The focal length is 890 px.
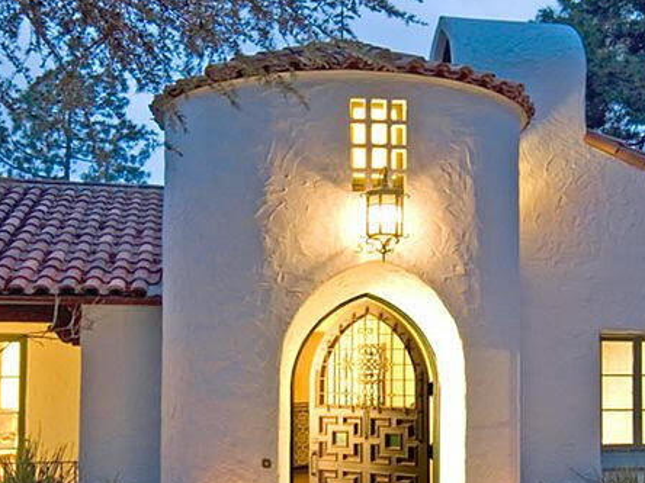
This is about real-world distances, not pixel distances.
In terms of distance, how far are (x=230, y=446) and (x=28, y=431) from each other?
4.22m

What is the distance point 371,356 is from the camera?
1060 cm

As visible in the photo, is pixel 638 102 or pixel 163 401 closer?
pixel 163 401

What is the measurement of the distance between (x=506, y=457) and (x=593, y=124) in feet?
63.6

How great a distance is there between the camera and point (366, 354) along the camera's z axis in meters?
10.6

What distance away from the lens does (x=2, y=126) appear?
5.33 m

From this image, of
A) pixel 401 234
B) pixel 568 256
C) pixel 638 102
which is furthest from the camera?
pixel 638 102

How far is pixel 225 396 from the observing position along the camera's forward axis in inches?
345

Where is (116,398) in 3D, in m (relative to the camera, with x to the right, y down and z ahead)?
(-2.39, 1.83, 10.19)

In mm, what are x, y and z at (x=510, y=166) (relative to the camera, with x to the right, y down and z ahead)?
(2043, -802, 9855)

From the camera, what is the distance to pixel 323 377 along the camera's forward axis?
1116cm

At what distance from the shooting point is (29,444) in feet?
34.0

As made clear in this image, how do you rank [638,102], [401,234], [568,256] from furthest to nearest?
1. [638,102]
2. [568,256]
3. [401,234]

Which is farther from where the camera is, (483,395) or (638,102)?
(638,102)

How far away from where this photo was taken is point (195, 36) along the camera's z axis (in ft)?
15.9

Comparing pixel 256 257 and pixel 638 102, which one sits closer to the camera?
pixel 256 257

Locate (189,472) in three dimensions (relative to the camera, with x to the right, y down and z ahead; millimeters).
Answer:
(-1338, 2324, 8761)

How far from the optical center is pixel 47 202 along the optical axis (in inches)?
544

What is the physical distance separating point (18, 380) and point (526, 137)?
24.3 feet

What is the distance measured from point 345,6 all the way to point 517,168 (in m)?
5.83

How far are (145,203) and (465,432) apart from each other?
286 inches

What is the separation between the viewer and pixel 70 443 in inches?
455

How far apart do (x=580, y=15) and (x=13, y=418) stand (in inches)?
859
